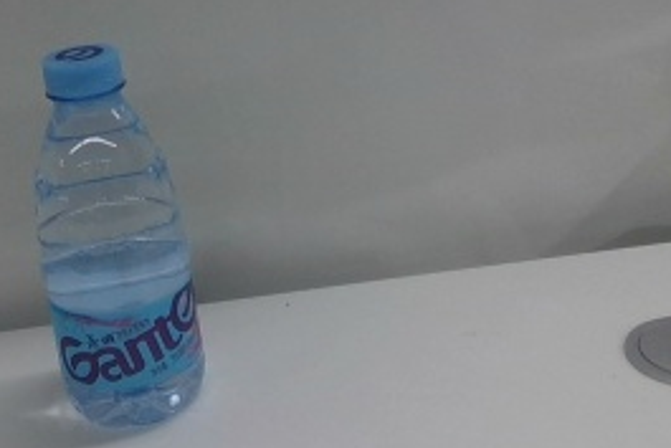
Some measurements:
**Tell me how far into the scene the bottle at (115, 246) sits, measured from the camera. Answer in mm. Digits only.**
482

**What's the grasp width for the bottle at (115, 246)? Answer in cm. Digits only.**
6.0

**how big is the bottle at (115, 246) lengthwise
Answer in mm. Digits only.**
168

